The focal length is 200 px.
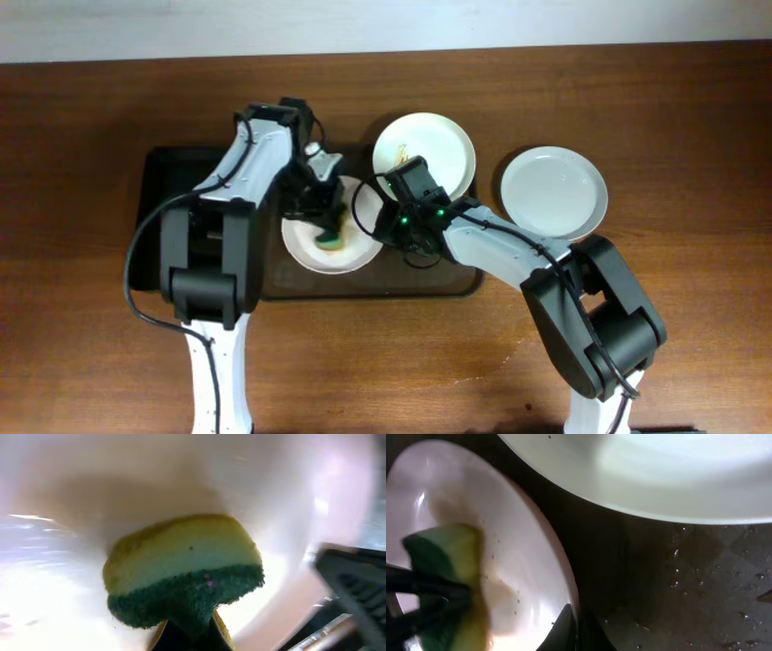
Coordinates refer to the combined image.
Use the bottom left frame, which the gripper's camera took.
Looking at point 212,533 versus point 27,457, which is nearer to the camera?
point 27,457

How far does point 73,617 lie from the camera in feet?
0.276

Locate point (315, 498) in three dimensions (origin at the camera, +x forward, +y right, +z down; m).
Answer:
(0.110, 0.069, -0.025)

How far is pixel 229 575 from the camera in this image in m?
0.067

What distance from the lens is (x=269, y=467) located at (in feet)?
0.279

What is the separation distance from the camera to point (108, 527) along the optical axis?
2.71 inches

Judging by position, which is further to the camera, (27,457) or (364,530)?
(364,530)

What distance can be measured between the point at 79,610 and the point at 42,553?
33mm

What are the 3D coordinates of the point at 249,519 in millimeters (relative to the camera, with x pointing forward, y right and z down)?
(100, 28, -12)

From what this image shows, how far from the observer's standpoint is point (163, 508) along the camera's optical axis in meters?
0.074

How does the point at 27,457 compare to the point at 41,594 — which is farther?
the point at 41,594

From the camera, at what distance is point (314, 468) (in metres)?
0.098

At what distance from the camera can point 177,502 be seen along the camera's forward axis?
0.249 feet

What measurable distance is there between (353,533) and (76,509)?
0.185m

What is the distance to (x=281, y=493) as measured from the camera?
9.7 centimetres

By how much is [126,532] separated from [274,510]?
75mm
